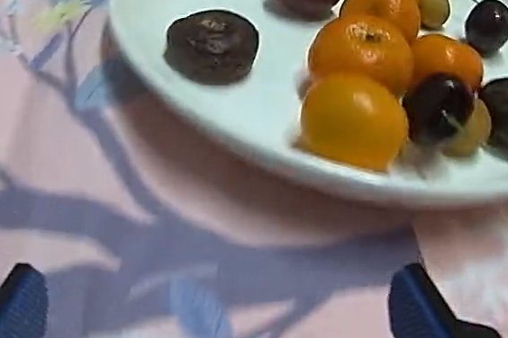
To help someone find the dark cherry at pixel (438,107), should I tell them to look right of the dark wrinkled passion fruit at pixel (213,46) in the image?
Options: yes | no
yes
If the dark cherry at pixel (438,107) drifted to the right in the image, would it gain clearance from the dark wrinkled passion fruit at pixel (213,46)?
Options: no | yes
yes
